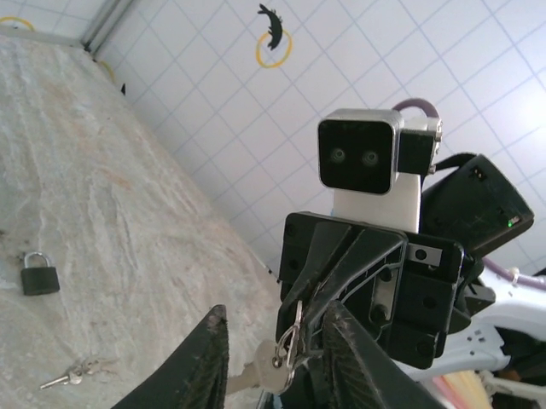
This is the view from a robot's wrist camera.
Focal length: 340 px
Left or right: which way must the jaws travel to line up with the padlock near column 40, row 280?
A. right
B. left
B
Quick one: is the key near column 72, row 378 leftward of the tool tip?
A. Yes
B. No
A
wrist camera: gripper needs up or down to point at the key near column 72, row 378?
A. down
B. up
A
How far ahead of the fingertips is the key near column 72, row 378, measured along the gripper's pointing direction?
A. 7.8 cm
B. 14.5 cm
C. 26.8 cm
B
